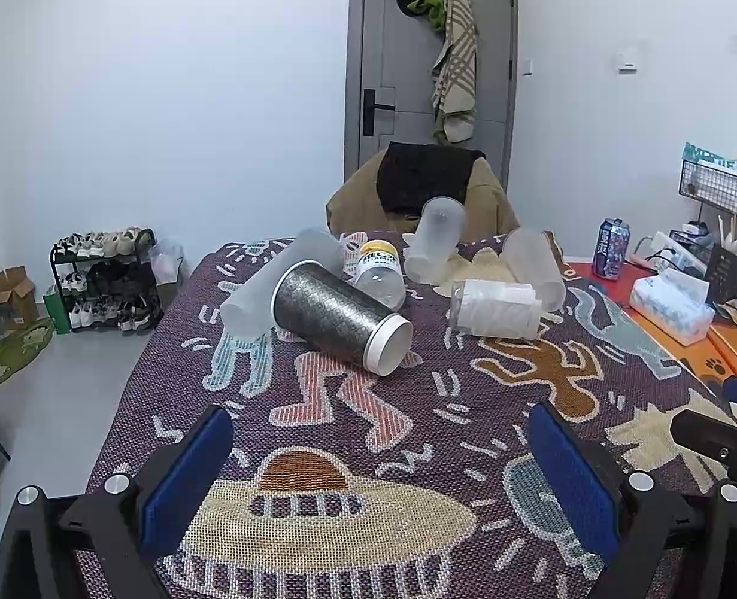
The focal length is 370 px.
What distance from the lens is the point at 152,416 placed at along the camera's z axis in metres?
0.28

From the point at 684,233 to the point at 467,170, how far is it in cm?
65.6

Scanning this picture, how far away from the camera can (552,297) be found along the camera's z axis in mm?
473

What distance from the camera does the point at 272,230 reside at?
1.83 m

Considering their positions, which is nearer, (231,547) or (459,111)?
(231,547)

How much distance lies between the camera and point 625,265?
676 mm

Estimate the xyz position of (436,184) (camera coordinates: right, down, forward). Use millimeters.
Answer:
(202, -346, 1059)

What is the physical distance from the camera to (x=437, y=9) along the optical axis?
133.2 centimetres

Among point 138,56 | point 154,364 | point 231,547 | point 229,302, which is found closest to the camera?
point 231,547

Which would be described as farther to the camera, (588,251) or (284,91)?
(284,91)

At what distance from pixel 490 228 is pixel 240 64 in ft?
4.57

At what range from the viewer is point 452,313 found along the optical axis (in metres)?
0.43

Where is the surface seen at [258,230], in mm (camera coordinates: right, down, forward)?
(-565, -356, 1810)

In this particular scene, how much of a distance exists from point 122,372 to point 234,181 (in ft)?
3.52

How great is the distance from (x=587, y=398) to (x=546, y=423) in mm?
293

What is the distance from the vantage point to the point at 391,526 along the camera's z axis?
216mm

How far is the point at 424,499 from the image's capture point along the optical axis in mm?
236

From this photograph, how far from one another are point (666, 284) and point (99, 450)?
5.606 feet

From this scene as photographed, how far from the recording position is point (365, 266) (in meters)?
0.47

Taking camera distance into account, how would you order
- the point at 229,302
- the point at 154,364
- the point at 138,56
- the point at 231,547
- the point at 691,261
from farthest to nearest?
the point at 138,56 > the point at 691,261 > the point at 229,302 > the point at 154,364 > the point at 231,547

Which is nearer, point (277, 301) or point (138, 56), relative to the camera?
point (277, 301)

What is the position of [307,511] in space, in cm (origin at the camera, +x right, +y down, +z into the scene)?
(-4.4, 14.8, 22.5)

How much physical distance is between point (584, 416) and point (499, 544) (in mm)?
167
